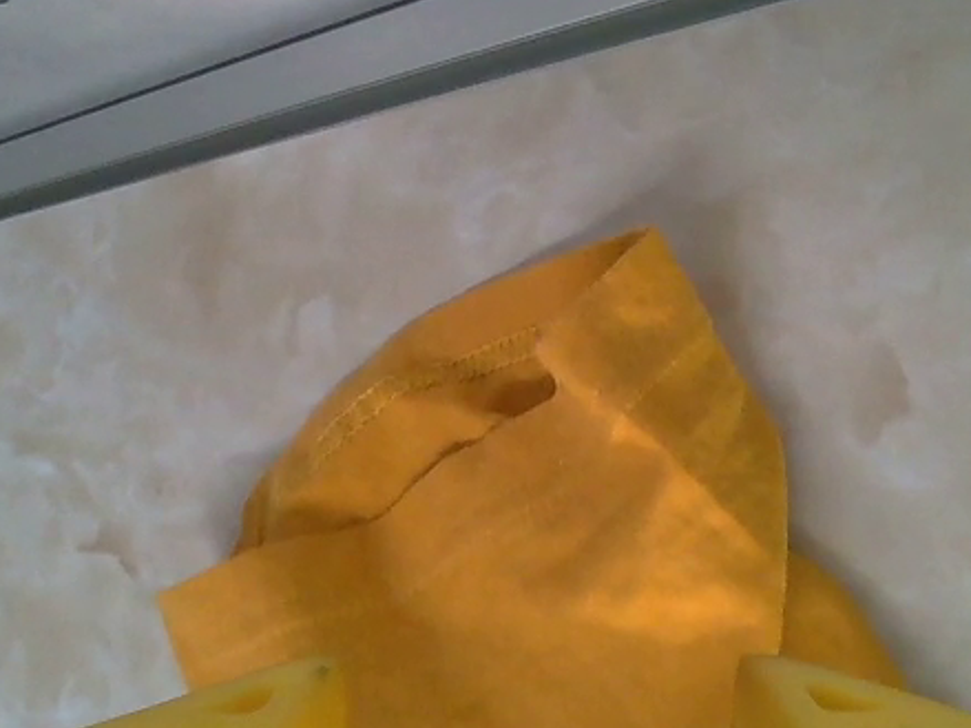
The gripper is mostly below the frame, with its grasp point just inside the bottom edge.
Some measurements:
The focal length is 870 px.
fingertips to the sleeve @ (536, 494) (cm) = 9.7
